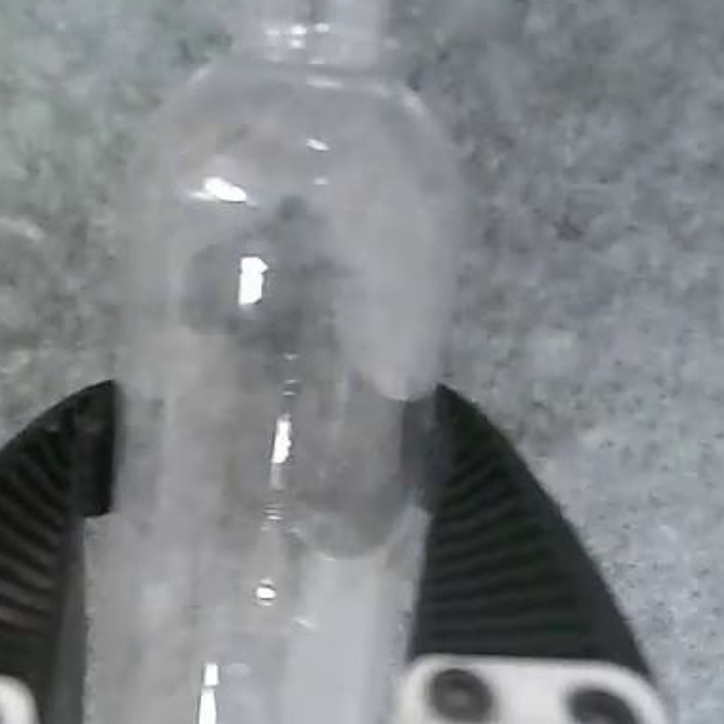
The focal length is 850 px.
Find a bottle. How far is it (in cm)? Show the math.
Position in the image: (290, 247)
Opposite edges: (125, 317), (442, 343)
Apparent size = √((442 − 125)² + (343 − 317)²) = 318 px
Actual size ≈ 4.8 cm
Distance from the camera = focal length × actual size / apparent size = 850 × 4.8 / 318 = 12.8 cm
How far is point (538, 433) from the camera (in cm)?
14.1
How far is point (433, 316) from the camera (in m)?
0.127
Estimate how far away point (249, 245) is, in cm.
11.8
